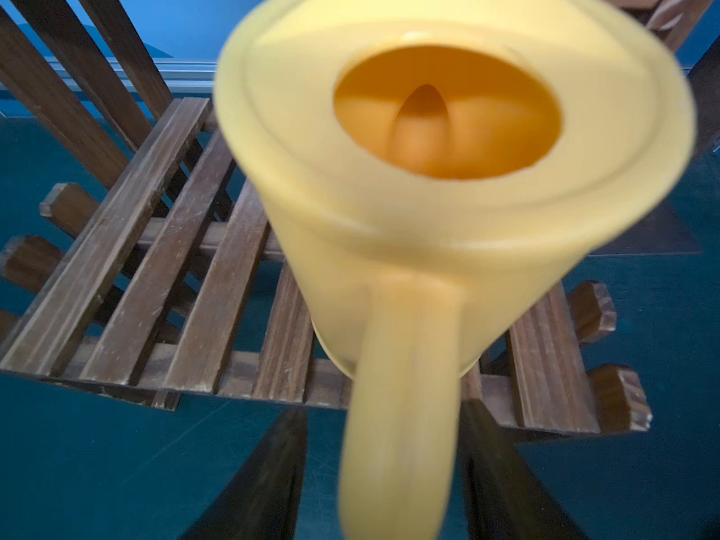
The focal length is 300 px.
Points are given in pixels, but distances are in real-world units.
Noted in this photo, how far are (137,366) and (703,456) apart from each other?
0.42 meters

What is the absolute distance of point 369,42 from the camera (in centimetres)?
6.1

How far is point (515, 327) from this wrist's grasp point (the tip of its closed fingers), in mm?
97

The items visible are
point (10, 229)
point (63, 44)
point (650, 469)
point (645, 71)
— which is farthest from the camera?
point (10, 229)

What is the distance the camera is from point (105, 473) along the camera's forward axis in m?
0.26

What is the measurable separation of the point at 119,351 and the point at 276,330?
3.05 inches

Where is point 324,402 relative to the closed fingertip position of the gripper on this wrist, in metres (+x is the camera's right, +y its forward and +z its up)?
(-0.024, 0.051, -0.012)

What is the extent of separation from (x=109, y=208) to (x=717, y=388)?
1.693ft

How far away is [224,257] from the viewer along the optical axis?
181 millimetres

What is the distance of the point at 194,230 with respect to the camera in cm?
19.2

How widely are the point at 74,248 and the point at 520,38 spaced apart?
24.3 cm

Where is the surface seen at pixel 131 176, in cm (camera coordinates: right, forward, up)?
(-16.0, 21.4, 6.2)

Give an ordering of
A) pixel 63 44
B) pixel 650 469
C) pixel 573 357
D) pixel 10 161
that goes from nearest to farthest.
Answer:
pixel 573 357
pixel 63 44
pixel 650 469
pixel 10 161

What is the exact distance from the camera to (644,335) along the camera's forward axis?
299 millimetres

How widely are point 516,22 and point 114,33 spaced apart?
0.880 ft

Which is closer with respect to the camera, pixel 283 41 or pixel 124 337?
pixel 283 41

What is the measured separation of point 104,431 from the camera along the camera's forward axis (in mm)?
276

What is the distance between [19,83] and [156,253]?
0.330 feet

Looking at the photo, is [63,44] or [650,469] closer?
[63,44]

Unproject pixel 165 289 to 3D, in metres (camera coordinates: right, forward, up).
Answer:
(-0.108, 0.172, -0.009)

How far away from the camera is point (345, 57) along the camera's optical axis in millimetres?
59

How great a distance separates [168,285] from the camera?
17.3cm

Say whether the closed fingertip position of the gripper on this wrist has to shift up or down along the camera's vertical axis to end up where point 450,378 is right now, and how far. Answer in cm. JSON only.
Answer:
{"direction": "up", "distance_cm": 3.2}

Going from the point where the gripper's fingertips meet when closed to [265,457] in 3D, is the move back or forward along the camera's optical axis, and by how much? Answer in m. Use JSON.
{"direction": "back", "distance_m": 0.024}

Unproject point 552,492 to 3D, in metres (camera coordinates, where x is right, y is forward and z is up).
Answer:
(0.153, 0.245, -0.165)

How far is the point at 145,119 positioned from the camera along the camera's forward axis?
0.767ft
